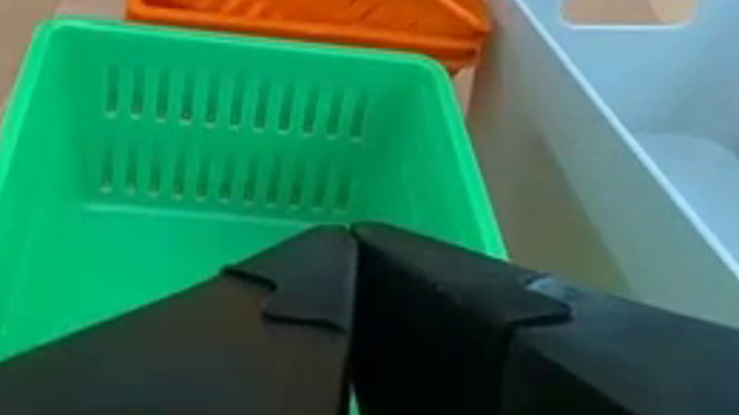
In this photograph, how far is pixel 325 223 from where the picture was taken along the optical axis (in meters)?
0.30

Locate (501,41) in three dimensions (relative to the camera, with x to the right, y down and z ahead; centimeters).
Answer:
(4.3, -5.5, 30.5)

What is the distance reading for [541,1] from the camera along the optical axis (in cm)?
33.8

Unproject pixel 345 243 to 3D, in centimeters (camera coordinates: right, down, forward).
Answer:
(-0.3, 0.4, 9.9)

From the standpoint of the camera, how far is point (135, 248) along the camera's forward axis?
0.28 metres

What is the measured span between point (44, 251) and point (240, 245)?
6.7cm

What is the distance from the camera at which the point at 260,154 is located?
0.29 metres

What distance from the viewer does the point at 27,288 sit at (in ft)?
0.75

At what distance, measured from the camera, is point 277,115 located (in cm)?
27.9

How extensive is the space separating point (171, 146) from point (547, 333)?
0.767ft

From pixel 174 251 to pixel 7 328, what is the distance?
7.9cm

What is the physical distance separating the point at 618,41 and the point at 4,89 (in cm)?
23.8

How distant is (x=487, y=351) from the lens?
6.4 cm

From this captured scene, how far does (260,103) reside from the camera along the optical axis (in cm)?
27.7

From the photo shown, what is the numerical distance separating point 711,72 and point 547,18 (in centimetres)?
8.5

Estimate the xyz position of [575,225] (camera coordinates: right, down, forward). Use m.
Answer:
(0.058, 0.005, 0.273)

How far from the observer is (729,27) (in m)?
0.37

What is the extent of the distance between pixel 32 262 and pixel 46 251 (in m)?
0.01
